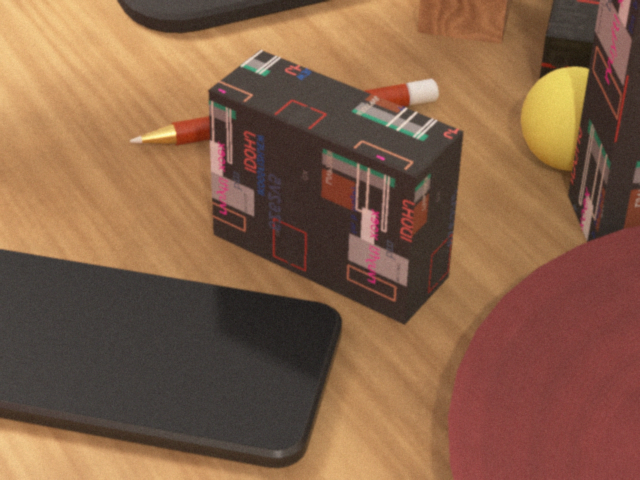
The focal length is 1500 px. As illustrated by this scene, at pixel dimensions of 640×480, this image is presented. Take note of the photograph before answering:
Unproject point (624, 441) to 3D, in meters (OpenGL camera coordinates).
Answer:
(0.096, -0.064, -0.474)

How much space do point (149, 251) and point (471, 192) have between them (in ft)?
0.412

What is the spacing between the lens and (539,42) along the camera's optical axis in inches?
25.71

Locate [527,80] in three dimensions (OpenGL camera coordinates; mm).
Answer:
(87, 67, -631)

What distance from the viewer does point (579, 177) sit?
0.555 meters

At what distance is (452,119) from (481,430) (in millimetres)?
188

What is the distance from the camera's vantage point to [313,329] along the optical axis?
50.3 centimetres

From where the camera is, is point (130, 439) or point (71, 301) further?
point (71, 301)

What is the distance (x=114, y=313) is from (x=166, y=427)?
0.056 m

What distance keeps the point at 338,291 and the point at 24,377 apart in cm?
11.4

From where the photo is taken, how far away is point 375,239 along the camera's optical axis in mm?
501

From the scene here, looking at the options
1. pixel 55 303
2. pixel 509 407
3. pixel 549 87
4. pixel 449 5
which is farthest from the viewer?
pixel 449 5

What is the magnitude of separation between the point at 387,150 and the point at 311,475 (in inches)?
4.19

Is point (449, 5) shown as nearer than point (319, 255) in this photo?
No

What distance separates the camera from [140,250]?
21.44 inches

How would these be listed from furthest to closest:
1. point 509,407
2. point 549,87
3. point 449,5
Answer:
1. point 449,5
2. point 549,87
3. point 509,407

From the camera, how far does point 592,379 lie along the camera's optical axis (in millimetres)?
488

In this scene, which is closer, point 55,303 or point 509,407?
point 509,407

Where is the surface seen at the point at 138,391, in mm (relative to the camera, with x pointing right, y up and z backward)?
(-58, -49, -480)

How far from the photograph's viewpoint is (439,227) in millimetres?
508

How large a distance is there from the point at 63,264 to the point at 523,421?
171 millimetres

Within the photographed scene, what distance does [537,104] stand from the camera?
1.854 ft

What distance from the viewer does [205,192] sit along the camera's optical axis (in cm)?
57.0
